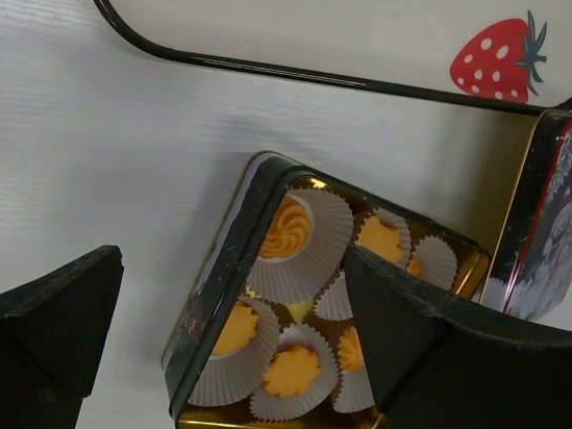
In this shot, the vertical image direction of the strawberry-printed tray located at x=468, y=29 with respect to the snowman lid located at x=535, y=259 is up.
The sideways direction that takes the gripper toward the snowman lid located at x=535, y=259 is right.
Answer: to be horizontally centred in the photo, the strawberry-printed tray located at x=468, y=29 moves left.
